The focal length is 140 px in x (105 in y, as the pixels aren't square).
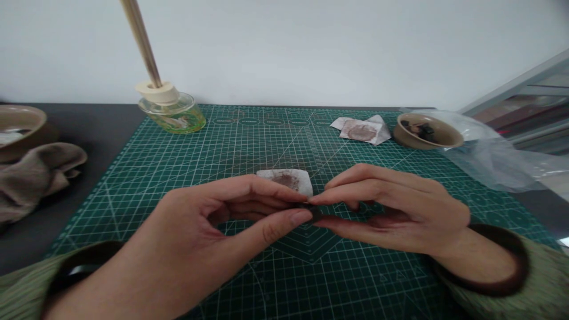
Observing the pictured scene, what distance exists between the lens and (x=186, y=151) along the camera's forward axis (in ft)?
0.70

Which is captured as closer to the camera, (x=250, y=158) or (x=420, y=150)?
(x=250, y=158)

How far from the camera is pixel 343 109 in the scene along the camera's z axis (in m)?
0.33

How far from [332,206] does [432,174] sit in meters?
0.20

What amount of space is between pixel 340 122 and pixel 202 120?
26.1cm

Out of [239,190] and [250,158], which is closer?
[239,190]

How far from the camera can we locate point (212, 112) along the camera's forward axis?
0.895 feet

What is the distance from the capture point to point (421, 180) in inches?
3.95

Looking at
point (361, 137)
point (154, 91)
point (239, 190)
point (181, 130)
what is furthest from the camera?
point (361, 137)

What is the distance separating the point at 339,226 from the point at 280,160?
13.9 cm

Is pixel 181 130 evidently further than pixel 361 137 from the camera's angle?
No

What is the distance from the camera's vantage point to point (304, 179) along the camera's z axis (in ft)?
0.64

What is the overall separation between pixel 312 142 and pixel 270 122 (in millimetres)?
99

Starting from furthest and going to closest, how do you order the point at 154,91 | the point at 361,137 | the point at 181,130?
the point at 361,137 → the point at 181,130 → the point at 154,91

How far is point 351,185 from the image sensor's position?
101mm

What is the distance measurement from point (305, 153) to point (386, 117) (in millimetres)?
263

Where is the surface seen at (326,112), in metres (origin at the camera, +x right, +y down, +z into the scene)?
(0.103, -0.148, 0.320)

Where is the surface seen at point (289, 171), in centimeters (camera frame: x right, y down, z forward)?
(1.0, 2.1, 20.3)

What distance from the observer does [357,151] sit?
25.1cm

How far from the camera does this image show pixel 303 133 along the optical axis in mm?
266

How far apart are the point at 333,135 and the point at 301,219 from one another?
228 mm

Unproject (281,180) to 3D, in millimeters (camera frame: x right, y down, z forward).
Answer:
(-1, 38, 194)

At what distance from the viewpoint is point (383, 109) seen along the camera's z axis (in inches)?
13.87
